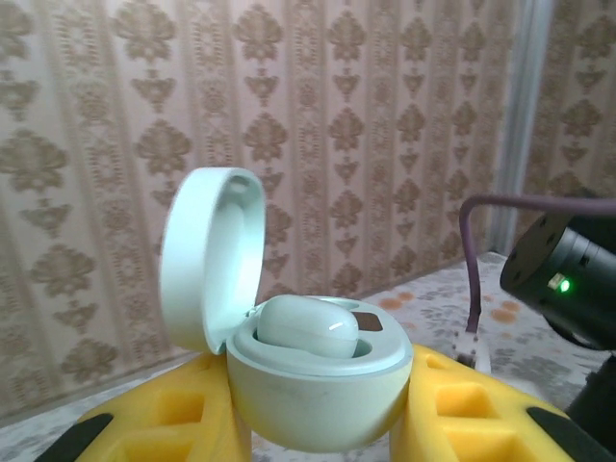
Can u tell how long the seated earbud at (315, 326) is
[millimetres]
Estimated 20mm.
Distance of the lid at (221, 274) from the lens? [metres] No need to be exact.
The camera is 0.10m from the lid at (221, 274).
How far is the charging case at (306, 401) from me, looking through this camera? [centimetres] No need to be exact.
That's 6cm.
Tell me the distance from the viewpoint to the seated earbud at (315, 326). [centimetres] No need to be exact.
About 7cm.
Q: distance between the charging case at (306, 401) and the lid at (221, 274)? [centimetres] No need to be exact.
roughly 5cm
